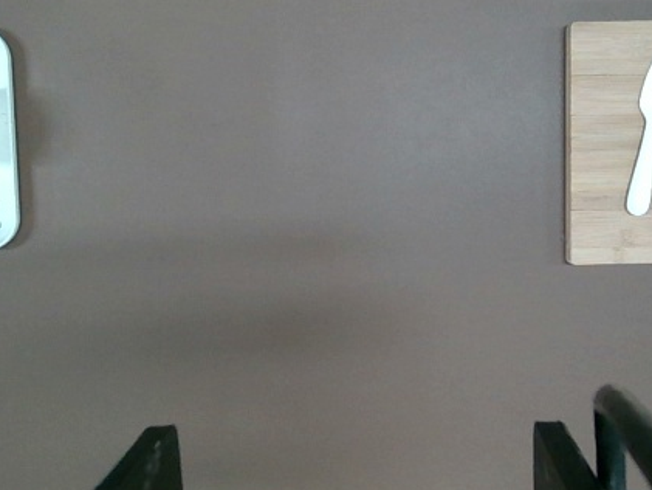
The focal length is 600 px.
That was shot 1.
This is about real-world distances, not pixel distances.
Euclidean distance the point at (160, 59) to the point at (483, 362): 44.6 cm.
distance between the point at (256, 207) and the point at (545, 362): 33.7 cm.
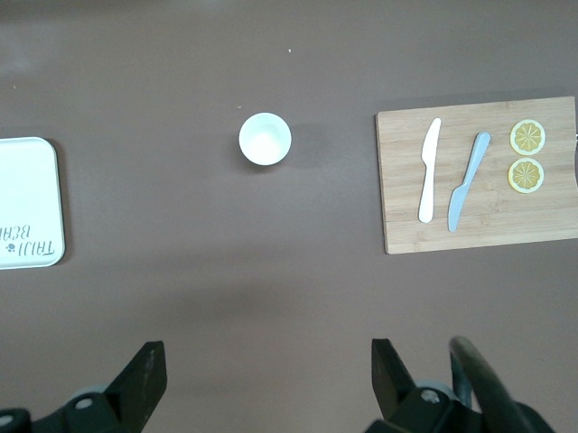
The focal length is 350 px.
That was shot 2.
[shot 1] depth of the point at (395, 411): 62.8 cm.
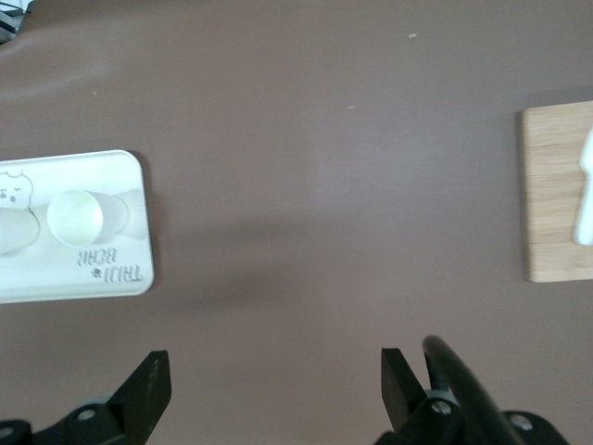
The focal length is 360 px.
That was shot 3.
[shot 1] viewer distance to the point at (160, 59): 60.4 cm.
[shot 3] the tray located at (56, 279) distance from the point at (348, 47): 57.4 cm.
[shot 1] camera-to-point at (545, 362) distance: 60.5 cm.
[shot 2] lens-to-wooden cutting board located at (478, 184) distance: 58.2 cm.
